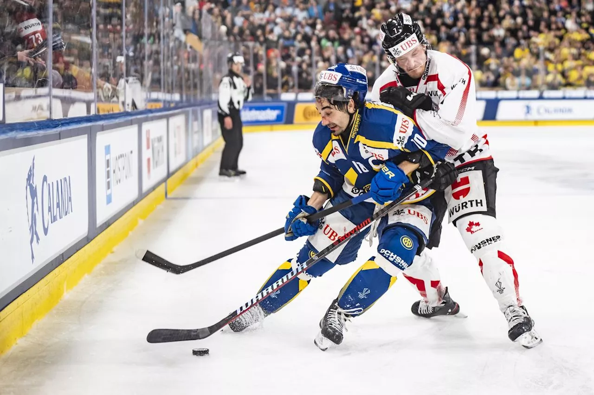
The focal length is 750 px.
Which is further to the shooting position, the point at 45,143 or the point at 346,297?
the point at 45,143

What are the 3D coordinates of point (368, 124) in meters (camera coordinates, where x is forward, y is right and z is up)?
(2.70, 0.26, 0.27)

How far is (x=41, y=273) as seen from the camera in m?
3.16

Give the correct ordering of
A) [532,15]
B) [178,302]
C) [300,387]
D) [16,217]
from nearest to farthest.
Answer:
[300,387]
[16,217]
[178,302]
[532,15]

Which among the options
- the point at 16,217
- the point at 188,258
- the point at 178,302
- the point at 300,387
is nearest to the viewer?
the point at 300,387

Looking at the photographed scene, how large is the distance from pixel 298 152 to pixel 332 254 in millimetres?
9129

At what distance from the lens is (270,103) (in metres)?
17.6

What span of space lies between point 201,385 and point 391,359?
2.27ft

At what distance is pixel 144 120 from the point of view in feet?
19.5

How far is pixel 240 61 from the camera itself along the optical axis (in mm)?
8555

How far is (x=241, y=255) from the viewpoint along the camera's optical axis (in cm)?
454

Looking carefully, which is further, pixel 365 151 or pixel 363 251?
pixel 363 251

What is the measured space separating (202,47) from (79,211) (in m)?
8.74

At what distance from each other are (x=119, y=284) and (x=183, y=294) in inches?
15.4

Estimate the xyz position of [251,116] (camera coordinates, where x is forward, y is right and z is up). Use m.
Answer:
(17.64, -1.08, 1.91)

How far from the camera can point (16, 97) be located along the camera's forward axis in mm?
2994

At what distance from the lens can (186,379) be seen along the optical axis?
8.01 ft

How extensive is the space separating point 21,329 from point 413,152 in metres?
1.65

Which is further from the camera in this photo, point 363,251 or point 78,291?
point 363,251

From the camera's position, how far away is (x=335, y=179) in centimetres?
295

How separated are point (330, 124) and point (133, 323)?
1213 mm

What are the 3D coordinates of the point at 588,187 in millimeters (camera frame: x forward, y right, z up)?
(7809, 3045, 109)

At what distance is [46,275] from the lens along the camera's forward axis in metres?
3.25
